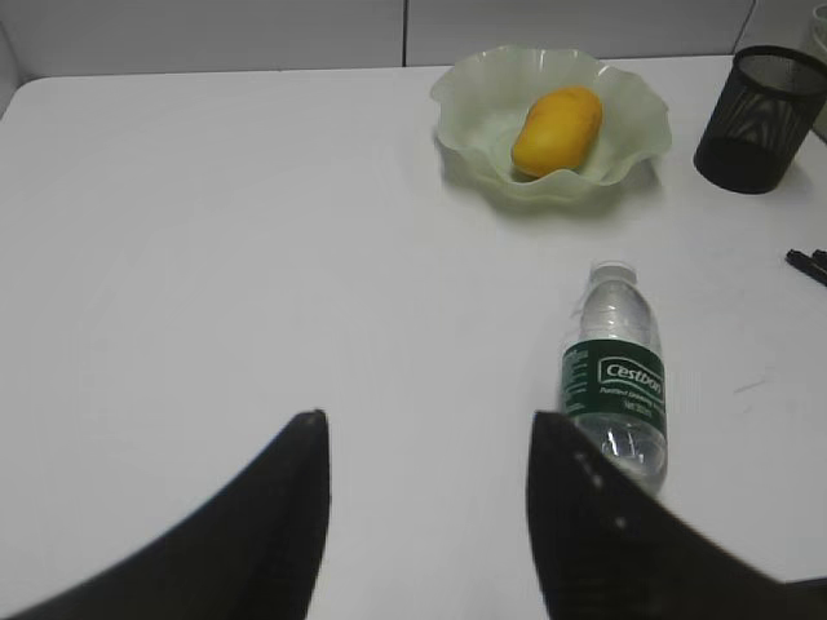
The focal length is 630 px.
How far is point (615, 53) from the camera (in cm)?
73.9
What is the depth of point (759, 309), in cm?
47.6
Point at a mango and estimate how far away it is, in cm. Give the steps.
Location: (561, 128)
Edges: (528, 116), (590, 147)
Span in the image = sqrt((590 - 528)^2 + (147 - 116)^2) = 69 px
Real span ≈ 6.1 cm
Distance = focal length * real span / span in the image = 630 * 6.1 / 69 = 55.7 cm
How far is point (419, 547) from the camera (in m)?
0.348
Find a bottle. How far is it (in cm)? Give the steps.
Location: (613, 393)
Edges: (562, 380), (663, 377)
Span in the image = sqrt((663 - 562)^2 + (380 - 377)^2) = 101 px
Real span ≈ 5.6 cm
Distance = focal length * real span / span in the image = 630 * 5.6 / 101 = 34.9 cm
